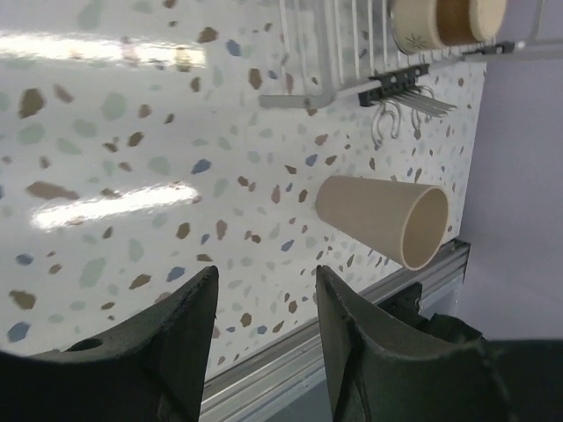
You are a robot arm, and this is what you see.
If this image is rotated 90 degrees counterclockwise, would the beige cup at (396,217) end up above or below the gripper?
Answer: Above
Suppose you stand behind the camera facing the same way. Which shoulder, left or right, is the beige cup farther from?
Answer: Left
